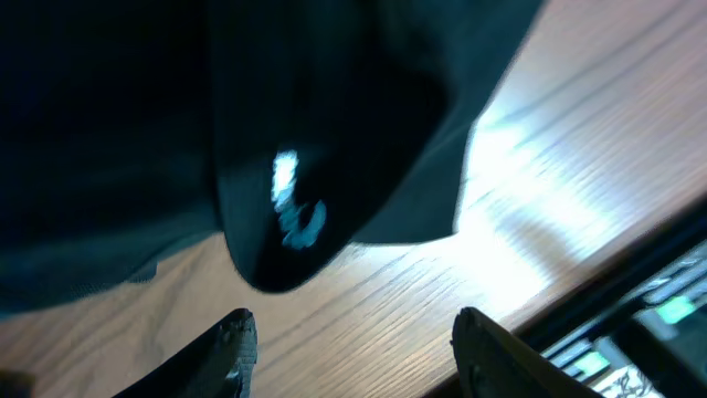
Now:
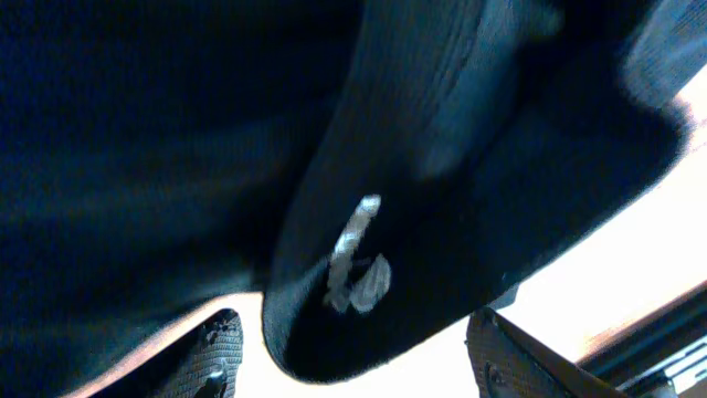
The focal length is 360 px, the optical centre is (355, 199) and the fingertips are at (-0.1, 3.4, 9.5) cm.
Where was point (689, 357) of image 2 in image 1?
[677, 280]
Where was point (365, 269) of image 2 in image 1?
[309, 213]
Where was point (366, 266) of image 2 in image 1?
[309, 210]
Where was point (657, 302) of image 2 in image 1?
[629, 234]
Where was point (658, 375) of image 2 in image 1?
[635, 303]
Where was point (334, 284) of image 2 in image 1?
[285, 227]
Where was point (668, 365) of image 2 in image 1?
[648, 292]
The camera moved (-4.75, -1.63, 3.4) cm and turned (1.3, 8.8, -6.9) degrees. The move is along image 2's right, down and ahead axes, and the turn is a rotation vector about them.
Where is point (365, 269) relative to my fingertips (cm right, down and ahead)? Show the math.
In image 1: (309, 213)
Lens distortion: small
With the camera's turn undone = (309, 213) rotated by (-1.3, -8.8, 6.9) degrees = (249, 213)
Disparity in x = 249 − 365 = -116 px
Pixels from centre = 249 − 355 = -106 px
Depth = (focal length × move right − pixels from centre × move ahead) / disparity = (360 × (-4.75) − (-106) × 3.4) / (-116) = (-1710 − (-360.4)) / (-116) = -1349.6 / (-116) = 11.6 cm
Right of the camera = (x − centre x) × depth / focal length = (365 − 355) × 11.6 / 360 = 0.3 cm
Down from the camera = (y − centre y) × depth / focal length = (269 − 199) × 11.6 / 360 = 2.3 cm
Offset = (right, down, depth) − fingertips = (0.3, 2.3, 11.6) − (-0.1, 3.4, 9.5) = (0.4, -1.1, 2.1) cm
Would closing now pinch that exact spot? no
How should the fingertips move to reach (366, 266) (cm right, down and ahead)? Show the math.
In image 1: (309, 210)
Lens distortion: small
With the camera's turn undone = (309, 210) rotated by (-1.3, -8.8, 6.9) degrees = (250, 209)
Disparity in x = 250 − 366 = -116 px
Pixels from centre = 250 − 355 = -105 px
Depth = (focal length × move right − pixels from centre × move ahead) / disparity = (360 × (-4.75) − (-105) × 3.4) / (-116) = (-1710 − (-357)) / (-116) = -1353 / (-116) = 11.7 cm
Right of the camera = (x − centre x) × depth / focal length = (366 − 355) × 11.7 / 360 = 0.4 cm
Down from the camera = (y − centre y) × depth / focal length = (266 − 199) × 11.7 / 360 = 2.2 cm
Offset = (right, down, depth) − fingertips = (0.4, 2.2, 11.7) − (-0.1, 3.4, 9.5) = (0.5, -1.2, 2.2) cm
Would closing now pinch that exact spot? no
